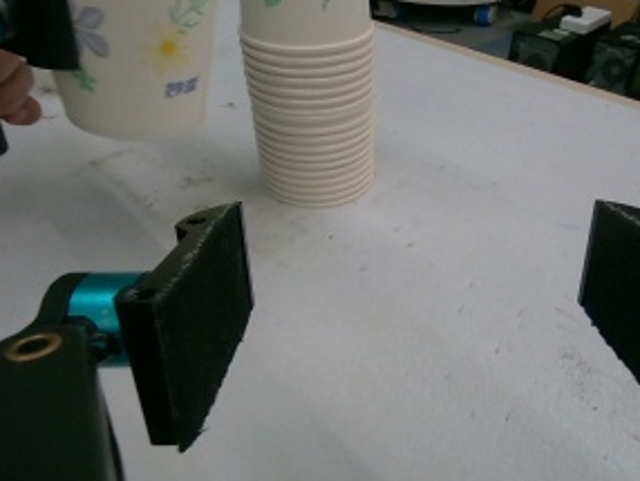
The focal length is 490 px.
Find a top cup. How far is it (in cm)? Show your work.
Position in the image: (287, 19)
Endpoints: (242, 19), (370, 19)
Size in pixels = 370 - 242 = 128 px
Real size ≈ 6.4 cm
Depth = focal length · real size / size in pixels = 490 · 6.4 / 128 = 24.5 cm
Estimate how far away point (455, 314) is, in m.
0.233
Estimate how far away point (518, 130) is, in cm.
37.9
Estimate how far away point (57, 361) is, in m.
0.062
